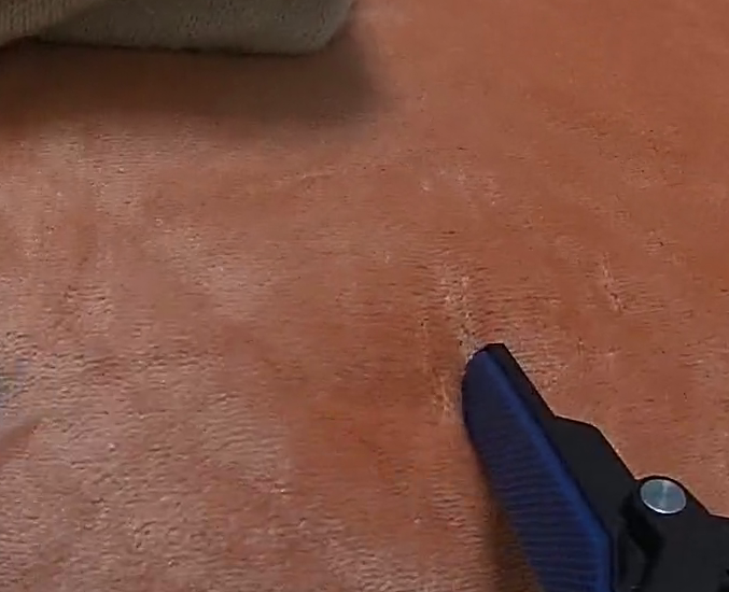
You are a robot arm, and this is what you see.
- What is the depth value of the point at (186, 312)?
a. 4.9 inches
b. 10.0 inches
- a
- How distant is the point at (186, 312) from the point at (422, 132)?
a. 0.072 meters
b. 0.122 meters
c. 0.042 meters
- a
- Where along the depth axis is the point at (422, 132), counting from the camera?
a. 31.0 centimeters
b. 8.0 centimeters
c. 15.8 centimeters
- c
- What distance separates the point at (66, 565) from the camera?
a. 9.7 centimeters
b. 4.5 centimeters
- a
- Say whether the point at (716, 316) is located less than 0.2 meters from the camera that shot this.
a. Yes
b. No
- a
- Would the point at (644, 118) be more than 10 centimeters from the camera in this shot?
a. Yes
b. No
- a
